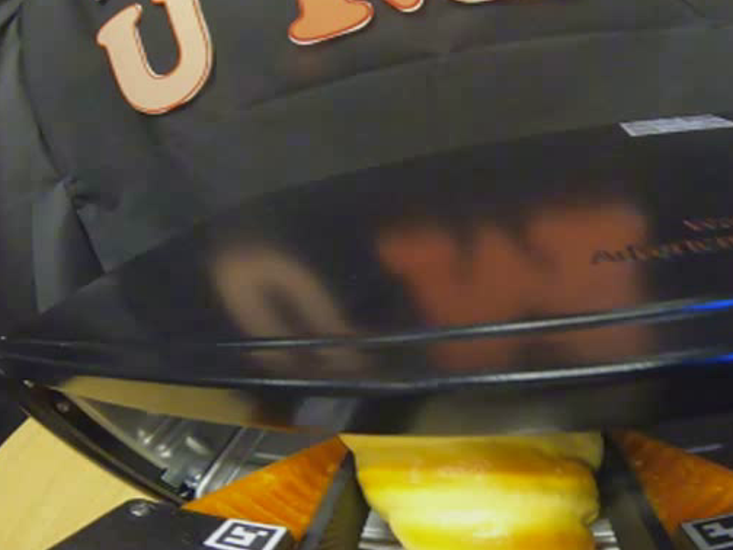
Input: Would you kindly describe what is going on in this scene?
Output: A gripper with orange fingers is holding a golden, bread-like item beside a glossy black appliance that has a metallic interior. Behind it hangs a dark, creased backdrop with large orange and peach letters, which are reflected in the appliance's shiny surface.
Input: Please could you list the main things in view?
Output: Bread-like item, orange gripper fingers, square marker tags, glossy black appliance, dark backdrop, large letters, pale wooden surface
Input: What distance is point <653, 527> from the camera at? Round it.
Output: 0.07 metres
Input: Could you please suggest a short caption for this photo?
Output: Gripper holding bread by a black appliance
